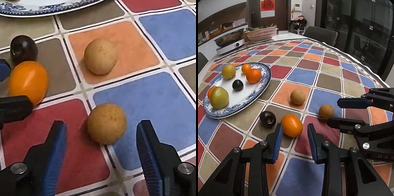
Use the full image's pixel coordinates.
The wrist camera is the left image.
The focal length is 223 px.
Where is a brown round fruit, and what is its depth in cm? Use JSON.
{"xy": [106, 123], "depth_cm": 13.0}
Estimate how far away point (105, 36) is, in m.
0.210
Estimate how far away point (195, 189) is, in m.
0.064
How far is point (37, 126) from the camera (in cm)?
15.2
